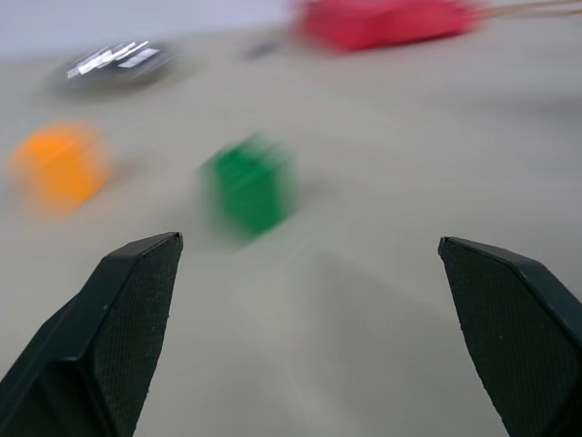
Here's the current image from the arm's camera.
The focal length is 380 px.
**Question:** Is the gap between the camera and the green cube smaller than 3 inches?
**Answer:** No

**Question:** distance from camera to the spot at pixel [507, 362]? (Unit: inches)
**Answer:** About 2.9 inches

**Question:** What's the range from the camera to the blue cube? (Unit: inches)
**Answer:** Blue cube not found

